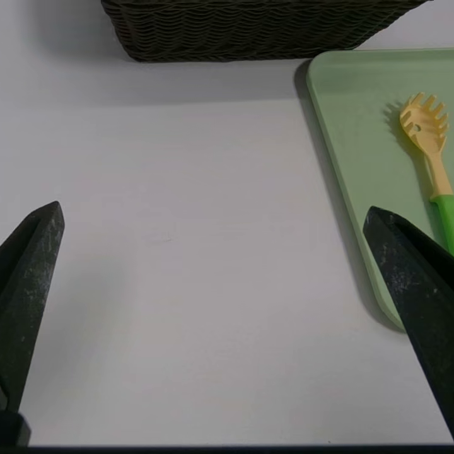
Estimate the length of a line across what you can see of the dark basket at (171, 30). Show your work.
Real span ≈ 23.3 cm
Opposite edges: (115, 30), (379, 30)
Apparent span = 379 − 115 = 264 px
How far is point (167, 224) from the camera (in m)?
0.310
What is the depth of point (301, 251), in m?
0.310
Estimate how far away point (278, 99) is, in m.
0.371
